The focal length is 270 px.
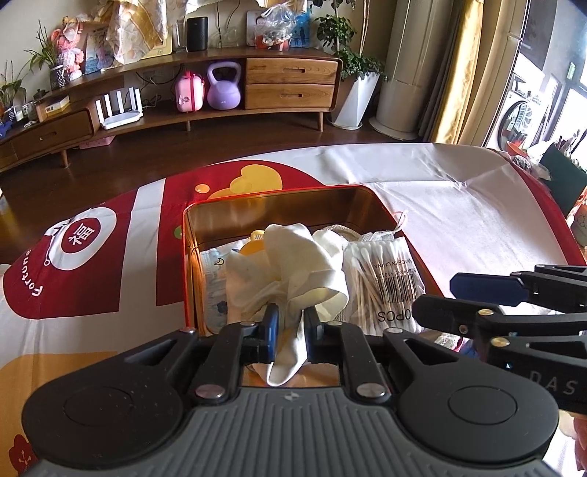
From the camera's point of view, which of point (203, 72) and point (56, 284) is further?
point (203, 72)

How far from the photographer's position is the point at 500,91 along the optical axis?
1.097 m

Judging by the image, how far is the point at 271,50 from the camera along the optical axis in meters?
1.199

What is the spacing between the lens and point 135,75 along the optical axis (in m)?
1.147

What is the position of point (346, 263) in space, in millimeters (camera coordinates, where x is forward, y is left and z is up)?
(192, -39, -14)

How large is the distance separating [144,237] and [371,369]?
27.7 cm

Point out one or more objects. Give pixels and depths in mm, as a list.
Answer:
- red-and-white tablecloth (109, 286): 227 mm
- crumpled white glove (293, 257): 160 mm
- blue-printed mask (212, 278): 227 mm
- red tin box (187, 257): 195 mm

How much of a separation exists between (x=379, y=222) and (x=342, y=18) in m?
1.588

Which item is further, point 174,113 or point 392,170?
point 174,113

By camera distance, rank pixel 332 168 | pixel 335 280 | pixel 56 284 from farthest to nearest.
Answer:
pixel 332 168 → pixel 56 284 → pixel 335 280

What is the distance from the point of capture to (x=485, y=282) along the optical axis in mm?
139

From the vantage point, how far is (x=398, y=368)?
0.230ft

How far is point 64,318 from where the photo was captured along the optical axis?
19.4 centimetres

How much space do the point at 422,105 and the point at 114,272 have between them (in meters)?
1.817

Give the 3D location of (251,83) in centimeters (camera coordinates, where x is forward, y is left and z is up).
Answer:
(121.6, 19.8, 81.3)

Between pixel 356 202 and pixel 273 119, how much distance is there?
1492 mm

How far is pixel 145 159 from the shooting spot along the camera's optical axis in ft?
4.034

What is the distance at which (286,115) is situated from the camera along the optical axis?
5.323 ft
